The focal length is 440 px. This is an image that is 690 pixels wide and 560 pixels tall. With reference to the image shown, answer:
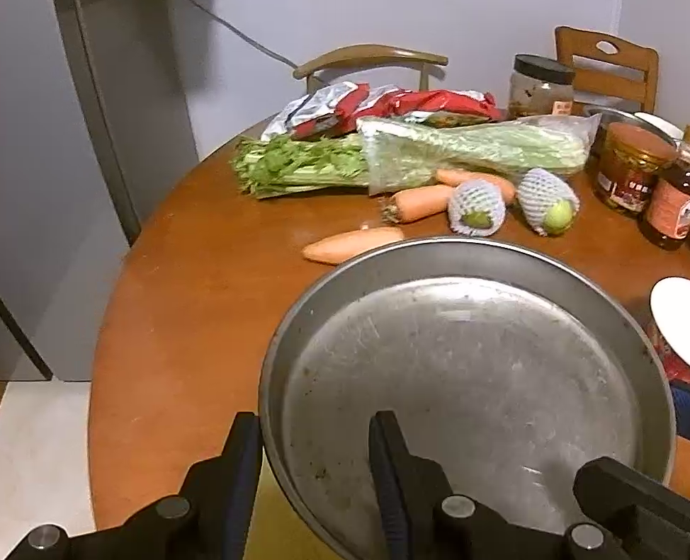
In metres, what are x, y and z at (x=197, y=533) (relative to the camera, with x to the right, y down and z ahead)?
(-0.028, 0.048, 0.069)

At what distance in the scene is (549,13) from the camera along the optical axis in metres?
1.168

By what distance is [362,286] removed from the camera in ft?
0.539

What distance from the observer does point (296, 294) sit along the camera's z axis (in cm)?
36.4

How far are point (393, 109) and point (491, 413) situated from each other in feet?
1.313

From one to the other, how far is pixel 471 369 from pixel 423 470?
6.5 centimetres

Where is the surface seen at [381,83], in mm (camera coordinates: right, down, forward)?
(124, -643, 1314)

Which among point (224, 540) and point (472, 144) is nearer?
point (224, 540)

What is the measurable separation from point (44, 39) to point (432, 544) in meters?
0.829

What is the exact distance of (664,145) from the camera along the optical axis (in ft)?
1.401

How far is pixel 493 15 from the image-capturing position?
118.2 centimetres

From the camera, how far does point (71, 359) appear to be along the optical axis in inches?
42.23

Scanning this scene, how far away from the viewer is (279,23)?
116.0 centimetres

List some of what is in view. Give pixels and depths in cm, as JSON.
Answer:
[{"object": "round wooden table", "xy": [197, 306], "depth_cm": 35.4}, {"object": "wide round steel pan", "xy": [473, 384], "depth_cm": 14.5}]

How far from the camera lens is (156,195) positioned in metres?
1.023

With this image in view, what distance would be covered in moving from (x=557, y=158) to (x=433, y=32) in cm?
102.8

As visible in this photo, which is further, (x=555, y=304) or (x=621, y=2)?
(x=621, y=2)
